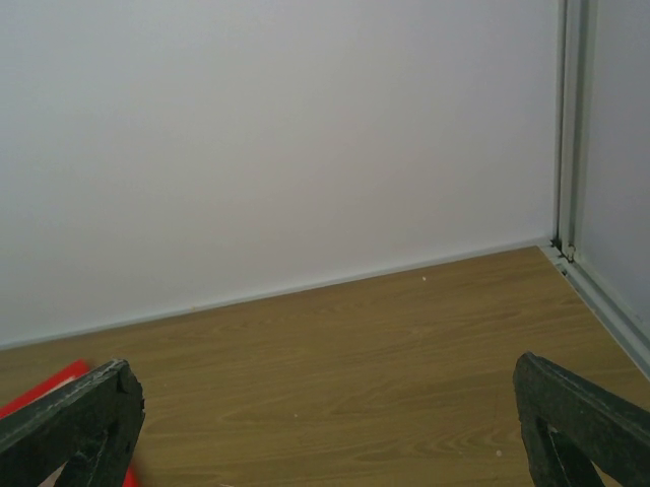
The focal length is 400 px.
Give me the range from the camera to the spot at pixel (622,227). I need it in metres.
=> 0.472 metres
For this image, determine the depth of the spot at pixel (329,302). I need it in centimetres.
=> 60.7 centimetres
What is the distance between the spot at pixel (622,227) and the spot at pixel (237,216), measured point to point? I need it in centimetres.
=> 51.2 centimetres
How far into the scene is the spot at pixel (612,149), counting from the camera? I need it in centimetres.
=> 45.8 centimetres
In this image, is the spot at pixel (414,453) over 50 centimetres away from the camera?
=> no
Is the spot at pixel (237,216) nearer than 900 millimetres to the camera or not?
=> yes
